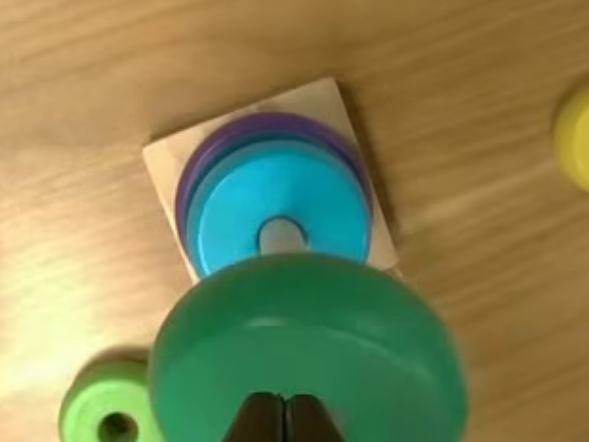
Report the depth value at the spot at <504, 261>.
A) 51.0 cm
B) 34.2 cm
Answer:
B) 34.2 cm
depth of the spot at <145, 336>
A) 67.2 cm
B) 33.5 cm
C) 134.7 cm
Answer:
B) 33.5 cm
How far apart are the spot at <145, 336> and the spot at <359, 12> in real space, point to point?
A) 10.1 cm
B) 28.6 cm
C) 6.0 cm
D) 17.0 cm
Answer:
D) 17.0 cm
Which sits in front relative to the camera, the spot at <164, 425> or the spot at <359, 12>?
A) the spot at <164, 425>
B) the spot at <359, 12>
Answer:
A) the spot at <164, 425>
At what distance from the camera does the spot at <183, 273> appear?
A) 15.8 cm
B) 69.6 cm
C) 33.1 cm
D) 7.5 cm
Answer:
C) 33.1 cm
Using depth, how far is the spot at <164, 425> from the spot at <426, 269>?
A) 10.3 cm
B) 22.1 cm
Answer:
B) 22.1 cm
